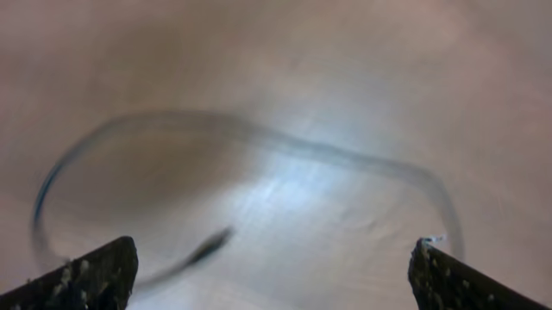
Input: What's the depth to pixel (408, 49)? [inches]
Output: ~12.4 inches
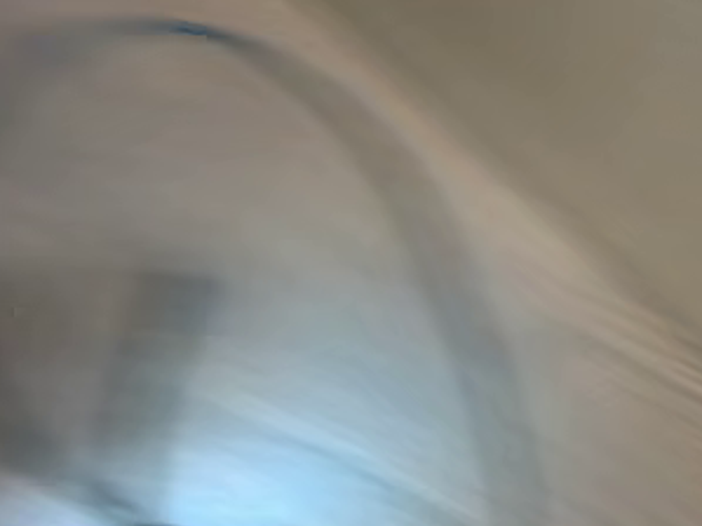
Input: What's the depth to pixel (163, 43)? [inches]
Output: ~14.2 inches
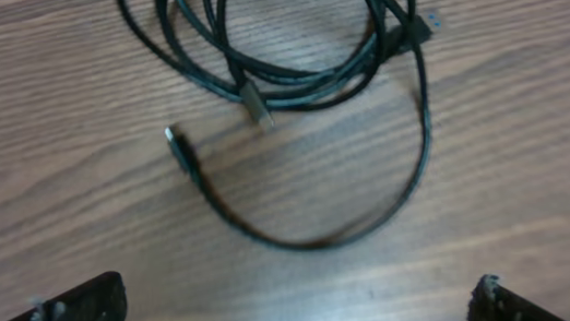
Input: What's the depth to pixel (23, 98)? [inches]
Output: ~9.2 inches
